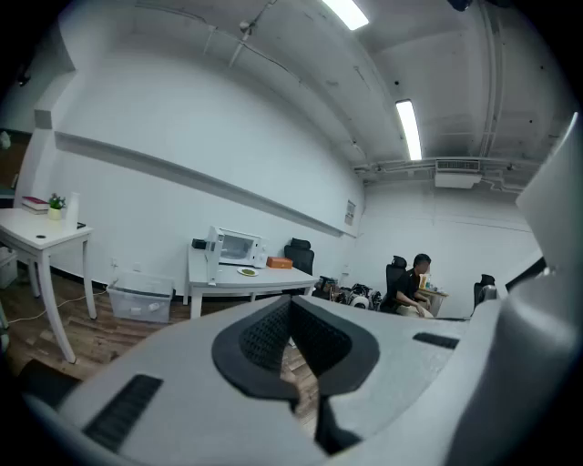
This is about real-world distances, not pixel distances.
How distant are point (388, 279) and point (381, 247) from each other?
5.746 feet

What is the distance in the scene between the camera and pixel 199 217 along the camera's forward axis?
1356 mm

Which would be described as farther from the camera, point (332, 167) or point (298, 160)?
point (332, 167)

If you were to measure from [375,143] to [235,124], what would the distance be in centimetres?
260.7

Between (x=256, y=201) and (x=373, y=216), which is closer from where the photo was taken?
(x=256, y=201)

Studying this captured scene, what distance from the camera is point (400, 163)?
7.762ft

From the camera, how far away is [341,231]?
3.048 metres

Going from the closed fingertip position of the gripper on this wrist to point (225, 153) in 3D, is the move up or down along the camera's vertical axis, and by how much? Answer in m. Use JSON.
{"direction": "up", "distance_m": 0.910}

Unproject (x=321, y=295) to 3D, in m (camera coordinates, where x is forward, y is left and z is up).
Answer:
(1.604, -0.385, -0.803)

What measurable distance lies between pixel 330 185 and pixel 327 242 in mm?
1184

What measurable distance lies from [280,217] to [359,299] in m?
1.803

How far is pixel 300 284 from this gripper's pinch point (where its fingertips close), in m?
1.013

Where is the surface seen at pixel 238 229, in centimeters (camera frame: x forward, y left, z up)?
(165.6, 65.0, 1.8)

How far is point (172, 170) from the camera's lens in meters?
1.102

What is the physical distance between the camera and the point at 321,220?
8.044ft

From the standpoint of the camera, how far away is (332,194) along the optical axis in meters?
2.610

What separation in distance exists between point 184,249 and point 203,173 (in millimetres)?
842

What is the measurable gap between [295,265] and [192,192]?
5.387 ft

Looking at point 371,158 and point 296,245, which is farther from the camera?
point 371,158

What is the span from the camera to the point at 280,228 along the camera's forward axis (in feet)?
6.777

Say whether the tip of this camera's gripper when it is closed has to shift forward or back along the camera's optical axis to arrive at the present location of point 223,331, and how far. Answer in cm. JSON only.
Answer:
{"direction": "back", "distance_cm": 5.4}

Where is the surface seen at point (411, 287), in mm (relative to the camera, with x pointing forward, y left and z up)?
(1315, -1504, -698)

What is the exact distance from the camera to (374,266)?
3.036 m

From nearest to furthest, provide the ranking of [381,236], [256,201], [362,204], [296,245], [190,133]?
[190,133] → [256,201] → [296,245] → [381,236] → [362,204]

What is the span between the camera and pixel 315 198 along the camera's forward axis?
229.6cm

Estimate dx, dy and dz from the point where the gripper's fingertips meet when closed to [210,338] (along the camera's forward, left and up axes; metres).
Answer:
(-0.060, 0.046, 0.003)

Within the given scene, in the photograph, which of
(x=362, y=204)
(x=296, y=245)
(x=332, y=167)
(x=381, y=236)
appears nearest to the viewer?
(x=296, y=245)
